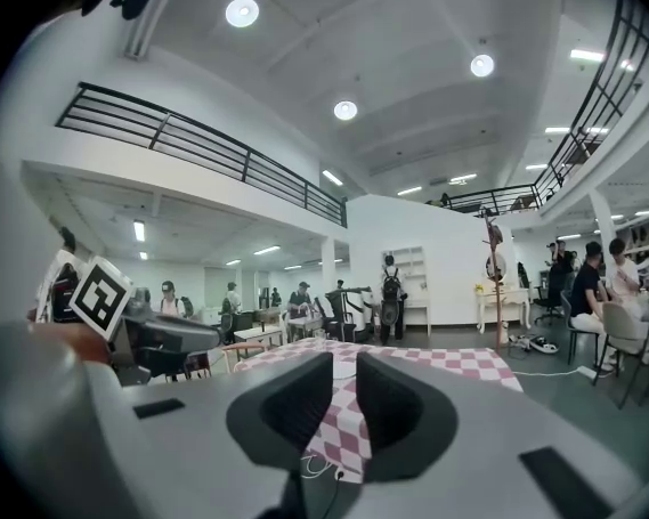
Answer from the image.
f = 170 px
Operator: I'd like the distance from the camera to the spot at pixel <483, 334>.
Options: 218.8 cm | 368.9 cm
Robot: 218.8 cm
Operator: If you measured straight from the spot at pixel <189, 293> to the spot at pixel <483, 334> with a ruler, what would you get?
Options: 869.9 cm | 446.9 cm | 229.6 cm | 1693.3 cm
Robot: 869.9 cm
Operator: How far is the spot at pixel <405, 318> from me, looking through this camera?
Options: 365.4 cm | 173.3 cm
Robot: 365.4 cm
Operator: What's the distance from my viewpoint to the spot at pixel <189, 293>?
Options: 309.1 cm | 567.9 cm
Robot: 567.9 cm
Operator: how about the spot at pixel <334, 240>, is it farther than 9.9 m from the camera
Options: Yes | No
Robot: No
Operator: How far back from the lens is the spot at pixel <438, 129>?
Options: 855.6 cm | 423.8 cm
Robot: 423.8 cm
